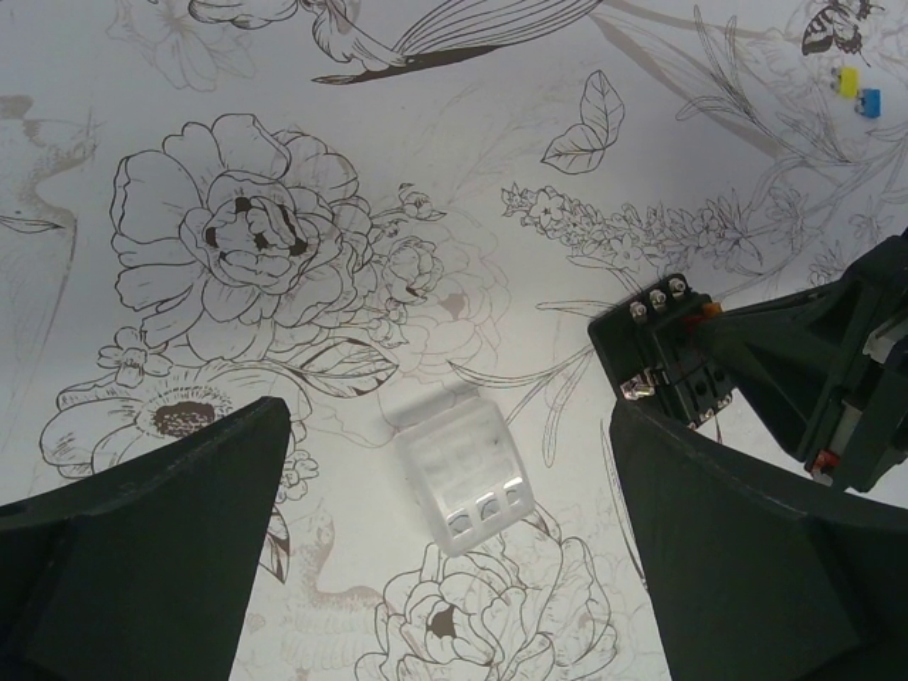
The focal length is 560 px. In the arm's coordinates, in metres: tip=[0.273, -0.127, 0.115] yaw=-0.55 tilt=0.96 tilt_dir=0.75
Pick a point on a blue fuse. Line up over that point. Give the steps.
Blue fuse: pixel (868, 105)
Where the gripper would land: (354, 389)
Offset right in the picture ≈ 0.353 m
Offset up in the picture ≈ 0.187 m
Picture right, in the arm's axes = (cos(yaw), sin(yaw)) = (cos(-0.55), sin(-0.55)) = (0.853, -0.523)
Picture up, in the arm's axes = (-sin(yaw), cos(yaw)) = (0.523, 0.853)
Move = offset right * picture right + offset up * picture up = 0.353 * (0.853, -0.523) + 0.187 * (0.523, 0.853) = (0.399, -0.025) m
Goal = tip + move = (0.273, -0.127) + (0.399, -0.025) = (0.672, -0.152) m
Length of the move = sqrt(0.399^2 + (-0.025)^2) = 0.400 m
Already lined up (within 0.02 m)? 0.400 >= 0.02, so no
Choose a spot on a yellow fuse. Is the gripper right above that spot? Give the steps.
Yellow fuse: pixel (846, 84)
Where the gripper would land: (354, 389)
Offset right in the picture ≈ 0.333 m
Offset up in the picture ≈ 0.199 m
Picture right, in the arm's axes = (cos(yaw), sin(yaw)) = (cos(-0.55), sin(-0.55)) = (0.853, -0.523)
Picture up, in the arm's axes = (-sin(yaw), cos(yaw)) = (0.523, 0.853)
Move = offset right * picture right + offset up * picture up = 0.333 * (0.853, -0.523) + 0.199 * (0.523, 0.853) = (0.388, -0.004) m
Goal = tip + move = (0.273, -0.127) + (0.388, -0.004) = (0.661, -0.131) m
Length of the move = sqrt(0.388^2 + (-0.004)^2) = 0.388 m
Lined up (within 0.02 m)? 0.388 >= 0.02, so no
